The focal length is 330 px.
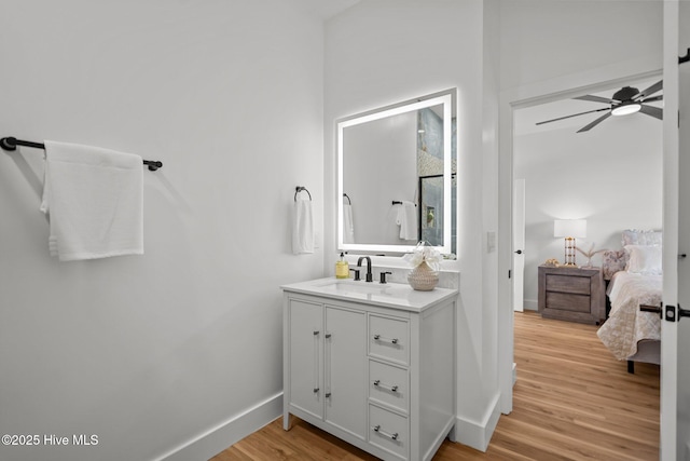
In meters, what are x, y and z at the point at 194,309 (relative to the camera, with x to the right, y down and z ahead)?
(-0.79, 0.42, 1.73)

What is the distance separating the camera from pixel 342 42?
2479 mm

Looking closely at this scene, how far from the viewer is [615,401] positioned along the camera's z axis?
2334 millimetres

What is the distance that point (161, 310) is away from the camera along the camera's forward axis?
62.4 inches

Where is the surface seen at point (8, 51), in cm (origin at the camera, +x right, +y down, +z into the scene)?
(-118, -63, 115)

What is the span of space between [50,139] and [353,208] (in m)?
1.74

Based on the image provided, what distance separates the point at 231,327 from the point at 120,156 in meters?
1.06

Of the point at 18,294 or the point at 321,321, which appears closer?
the point at 18,294

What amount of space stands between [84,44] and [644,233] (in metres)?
5.75

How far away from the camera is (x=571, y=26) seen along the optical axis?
1854 mm

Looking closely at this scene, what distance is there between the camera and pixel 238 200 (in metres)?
1.93

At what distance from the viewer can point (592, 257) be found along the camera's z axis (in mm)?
4668

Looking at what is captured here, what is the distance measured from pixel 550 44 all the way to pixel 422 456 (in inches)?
92.2

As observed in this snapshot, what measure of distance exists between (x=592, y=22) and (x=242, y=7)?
1982 millimetres

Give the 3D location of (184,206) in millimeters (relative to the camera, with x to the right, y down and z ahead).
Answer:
(-823, -122, 1682)

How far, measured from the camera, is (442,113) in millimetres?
2045

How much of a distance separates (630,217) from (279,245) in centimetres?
487

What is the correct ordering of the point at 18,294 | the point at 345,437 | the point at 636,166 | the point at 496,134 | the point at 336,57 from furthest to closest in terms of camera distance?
the point at 636,166 > the point at 336,57 > the point at 496,134 > the point at 345,437 > the point at 18,294

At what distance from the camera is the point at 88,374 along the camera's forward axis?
4.41 ft

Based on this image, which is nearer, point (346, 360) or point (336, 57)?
point (346, 360)

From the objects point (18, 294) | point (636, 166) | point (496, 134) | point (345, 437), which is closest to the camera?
point (18, 294)

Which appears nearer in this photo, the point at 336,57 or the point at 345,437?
the point at 345,437

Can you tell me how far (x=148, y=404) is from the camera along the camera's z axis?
60.1 inches
